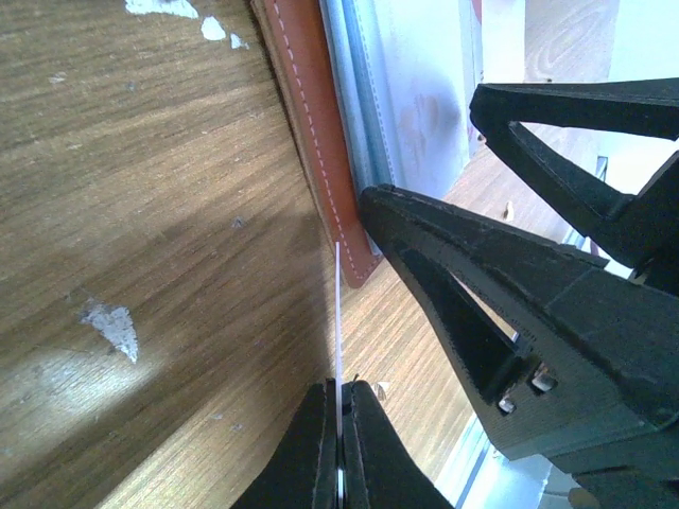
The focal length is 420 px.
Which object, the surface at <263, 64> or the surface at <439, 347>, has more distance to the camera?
The surface at <439, 347>
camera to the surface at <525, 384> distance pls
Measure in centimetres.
9.3 centimetres
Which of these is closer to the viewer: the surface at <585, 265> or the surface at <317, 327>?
The surface at <585, 265>
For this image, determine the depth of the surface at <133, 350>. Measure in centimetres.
8.0 centimetres
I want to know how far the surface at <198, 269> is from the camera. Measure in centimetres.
8.8 centimetres
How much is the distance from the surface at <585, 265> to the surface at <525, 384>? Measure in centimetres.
3.1 centimetres
